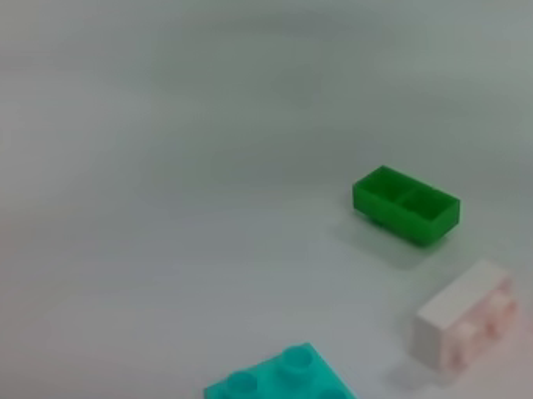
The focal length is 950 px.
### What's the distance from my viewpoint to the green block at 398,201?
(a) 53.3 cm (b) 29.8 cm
(b)

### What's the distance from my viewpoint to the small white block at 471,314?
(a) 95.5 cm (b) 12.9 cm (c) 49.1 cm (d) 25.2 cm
(d)

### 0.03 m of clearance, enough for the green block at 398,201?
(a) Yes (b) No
(a)

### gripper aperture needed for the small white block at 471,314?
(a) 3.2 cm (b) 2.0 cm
(b)

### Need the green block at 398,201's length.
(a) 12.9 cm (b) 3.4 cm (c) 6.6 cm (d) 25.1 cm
(b)

